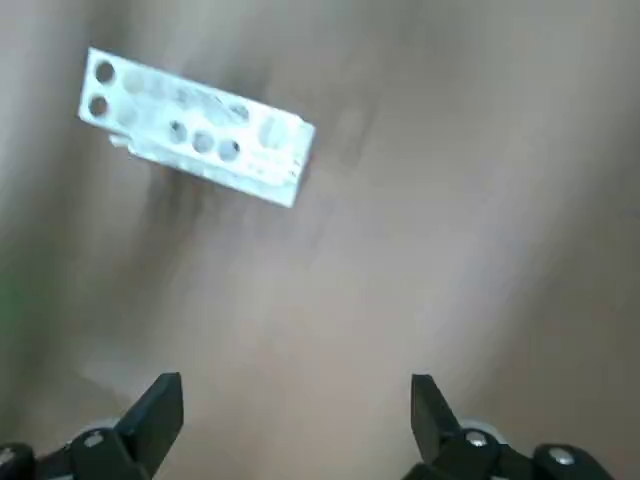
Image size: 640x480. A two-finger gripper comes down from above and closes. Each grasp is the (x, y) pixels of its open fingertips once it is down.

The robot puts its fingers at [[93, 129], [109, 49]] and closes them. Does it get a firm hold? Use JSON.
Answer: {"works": false, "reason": "off_balance"}

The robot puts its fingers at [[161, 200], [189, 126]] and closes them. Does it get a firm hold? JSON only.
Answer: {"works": false, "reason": "finger_hits_object"}

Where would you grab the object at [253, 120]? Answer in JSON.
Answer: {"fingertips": [[188, 163], [209, 78]]}

